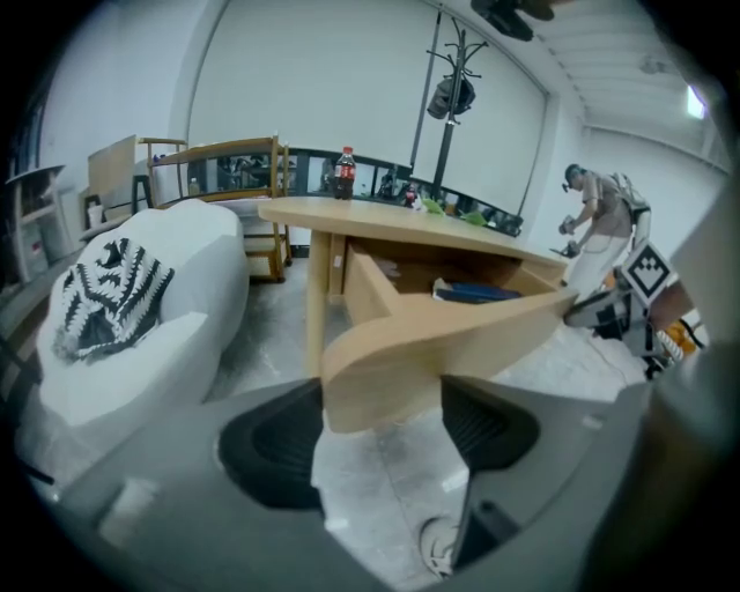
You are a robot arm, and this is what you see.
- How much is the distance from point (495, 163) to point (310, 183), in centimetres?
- roughly 181.9 centimetres
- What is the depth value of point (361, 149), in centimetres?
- Roughly 105.8 centimetres from the viewpoint.
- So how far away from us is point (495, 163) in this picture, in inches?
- Point (495, 163) sits about 54.1 inches away.
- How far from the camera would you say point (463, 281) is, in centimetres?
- About 33.8 centimetres from the camera.
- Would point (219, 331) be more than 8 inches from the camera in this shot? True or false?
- true
